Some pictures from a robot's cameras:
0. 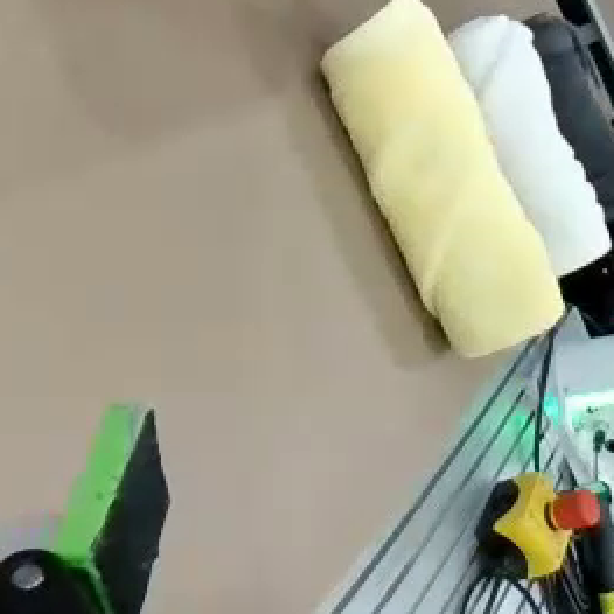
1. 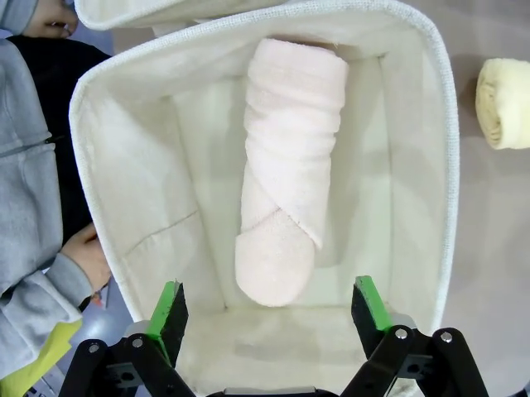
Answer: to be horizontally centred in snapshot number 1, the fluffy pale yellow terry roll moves left.
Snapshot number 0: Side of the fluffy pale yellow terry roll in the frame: right.
